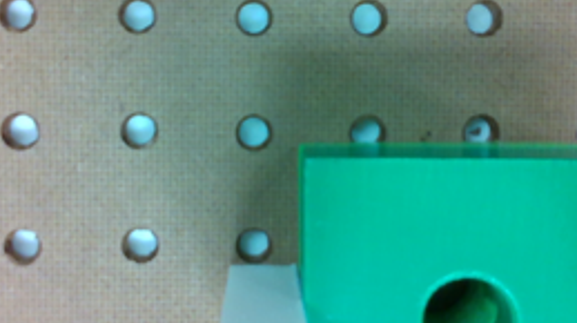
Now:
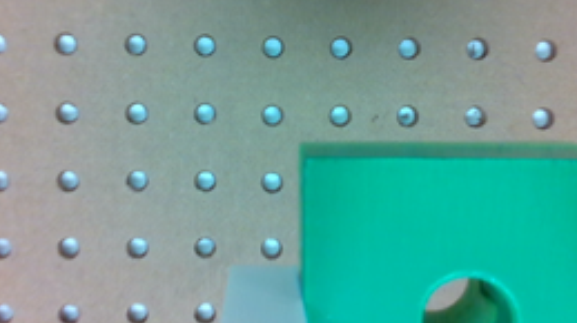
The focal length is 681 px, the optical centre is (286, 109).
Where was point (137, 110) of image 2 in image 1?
[21, 125]
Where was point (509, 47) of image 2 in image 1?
out of view
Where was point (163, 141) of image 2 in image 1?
[68, 178]
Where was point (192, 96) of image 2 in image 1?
[117, 102]
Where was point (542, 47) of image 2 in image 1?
out of view
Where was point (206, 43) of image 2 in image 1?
[139, 11]
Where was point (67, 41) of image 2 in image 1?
out of view
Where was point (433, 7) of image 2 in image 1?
out of view
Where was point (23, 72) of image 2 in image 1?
out of view
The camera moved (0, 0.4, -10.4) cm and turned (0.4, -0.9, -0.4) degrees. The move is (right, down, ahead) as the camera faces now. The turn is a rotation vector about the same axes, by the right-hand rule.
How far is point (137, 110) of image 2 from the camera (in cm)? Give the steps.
Same point in image 1: (21, 125)
Lens distortion: small
Without the rotation = (21, 125) rotated by (-0.4, 0.9, 0.4) degrees = (33, 128)
Shift in x = 33 - 137 = -104 px
Pixels from centre = 33 - 286 = -253 px
Depth = (focal length × move right - pixels from centre × move ahead) / shift = (681 × 0 - (-253) × (-10.4)) / (-104) = (0 - 2631.2) / (-104) = -2631.2 / (-104) = 25.3 cm
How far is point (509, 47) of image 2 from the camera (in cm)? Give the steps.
Same point in image 1: out of view, so can't triangulate
Depth by eye ≈ 25.5 cm
